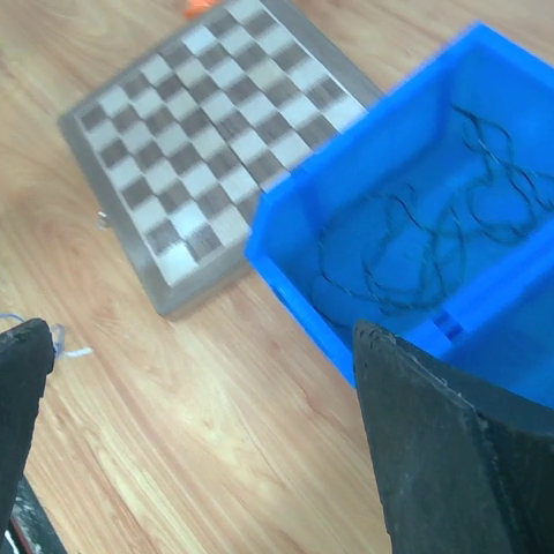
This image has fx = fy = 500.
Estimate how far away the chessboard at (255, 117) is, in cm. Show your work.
Actual size ≈ 28.8 cm
Endpoints: (110, 225), (342, 54)
Apparent size = √((342 − 110)² + (225 − 54)²) = 288 px
Distance = focal length × actual size / apparent size = 500 × 28.8 / 288 = 50.0 cm
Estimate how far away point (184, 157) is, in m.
0.504
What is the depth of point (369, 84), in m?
0.468
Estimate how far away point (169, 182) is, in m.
0.499
